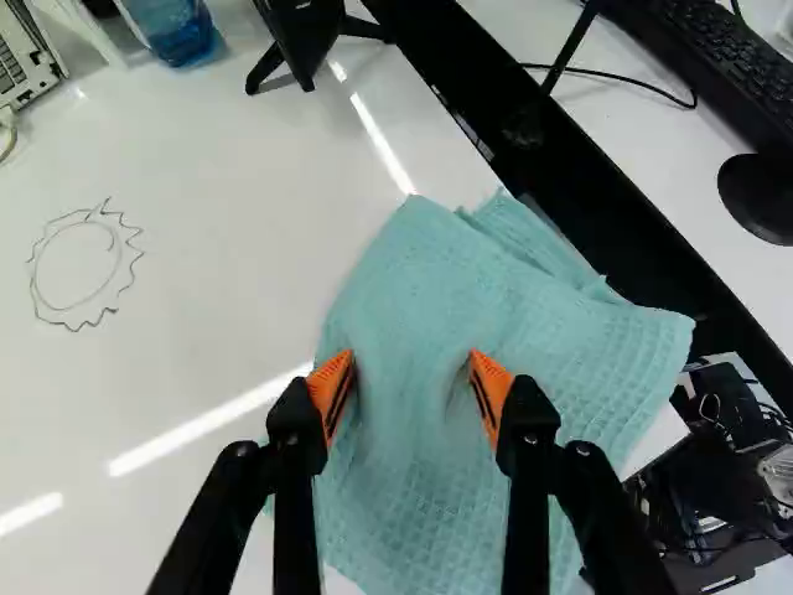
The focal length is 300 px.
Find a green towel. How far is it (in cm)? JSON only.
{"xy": [534, 291], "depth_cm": 20.5}
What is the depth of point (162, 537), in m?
0.181
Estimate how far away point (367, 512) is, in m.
0.177
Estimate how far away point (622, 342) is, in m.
0.194
